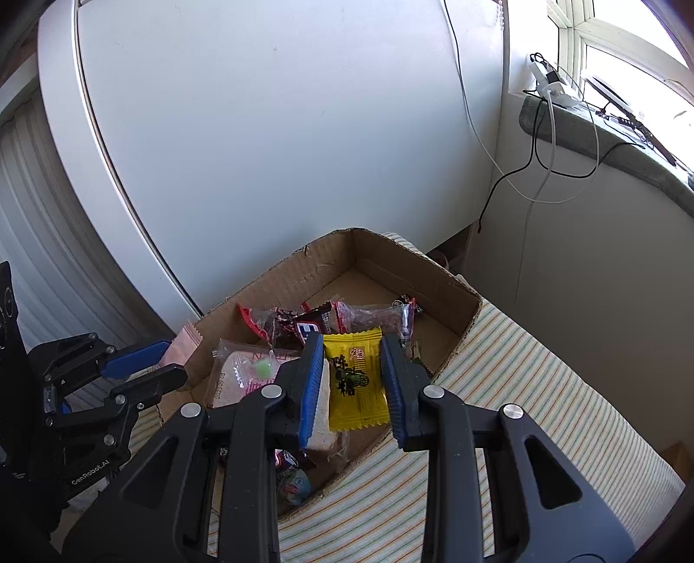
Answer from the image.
In this photo, of the point at (358, 131) and the point at (436, 278), the more distant one is the point at (358, 131).
Looking through the camera, the point at (336, 328) is about 20.9 cm away.
The distance from the camera to the point at (446, 153) is 38.7 cm.
Seen from the camera, of the point at (383, 498) and the point at (376, 208) the further one is the point at (376, 208).
The distance of the point at (358, 131) from the point at (436, 278) is about 18.8 cm.
The camera sees the point at (161, 98) at a depth of 14.1 cm.
As the crow flies, the point at (161, 98) to the point at (376, 208) is 30.2 cm.
